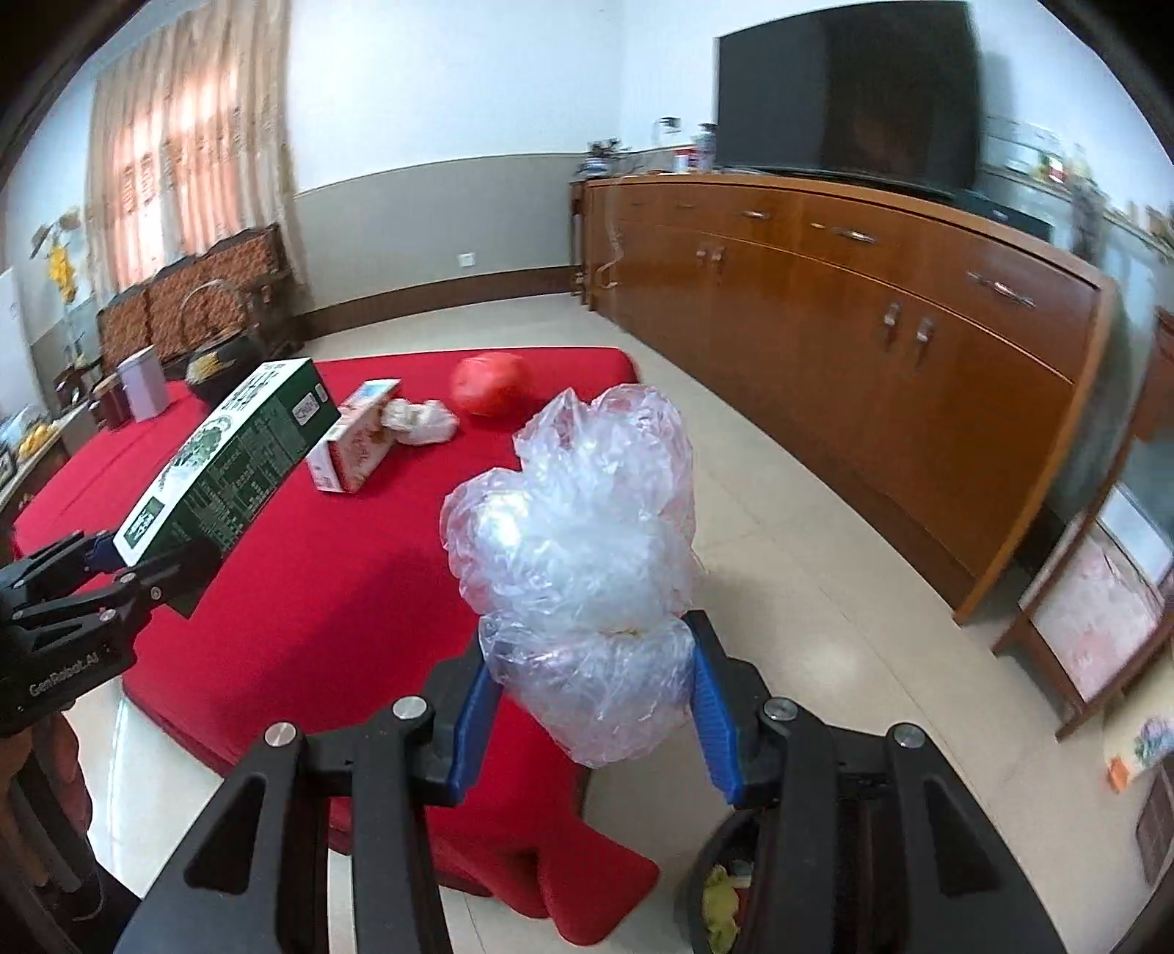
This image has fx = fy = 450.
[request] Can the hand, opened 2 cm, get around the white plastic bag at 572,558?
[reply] nope
